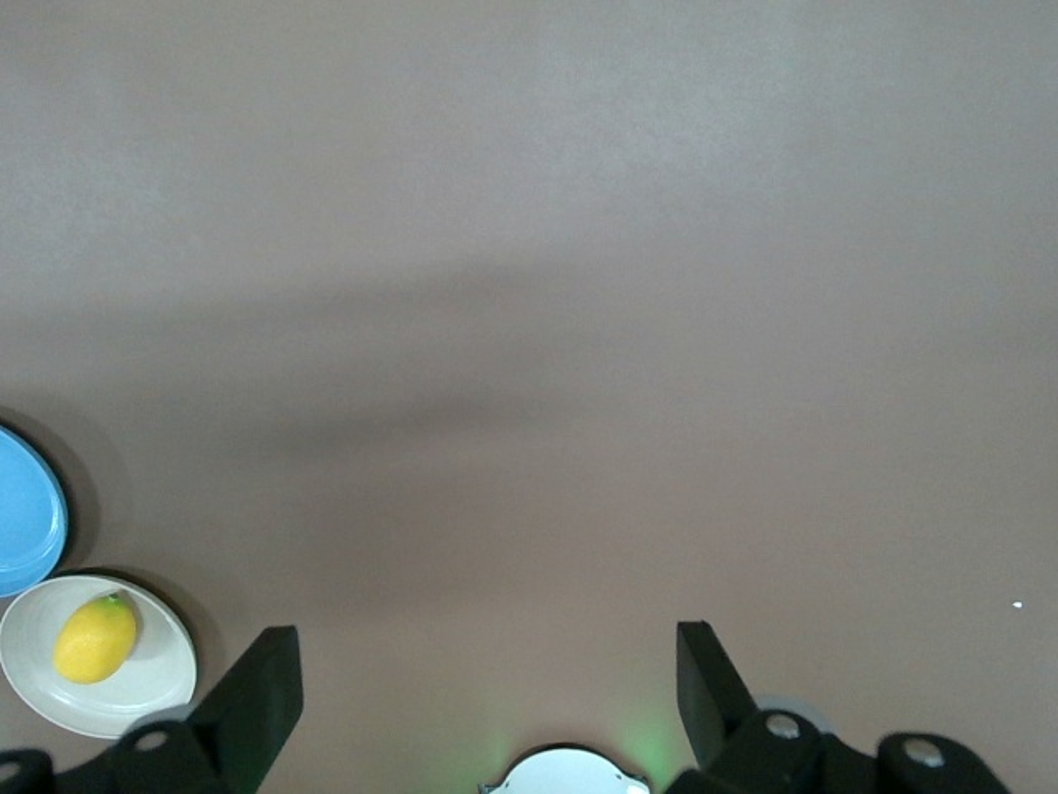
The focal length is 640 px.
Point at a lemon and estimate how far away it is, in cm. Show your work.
Pixel: (96, 637)
Endpoints: (68, 618), (125, 661)
Apparent size = sqrt((125 - 68)^2 + (661 - 618)^2) = 71 px
Actual size: about 6.4 cm
Distance = focal length * actual size / apparent size = 640 * 6.4 / 71 = 57.7 cm
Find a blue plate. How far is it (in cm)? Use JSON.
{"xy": [30, 495], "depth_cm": 58.2}
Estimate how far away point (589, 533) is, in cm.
60.1
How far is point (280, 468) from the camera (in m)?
0.588
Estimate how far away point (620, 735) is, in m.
0.673
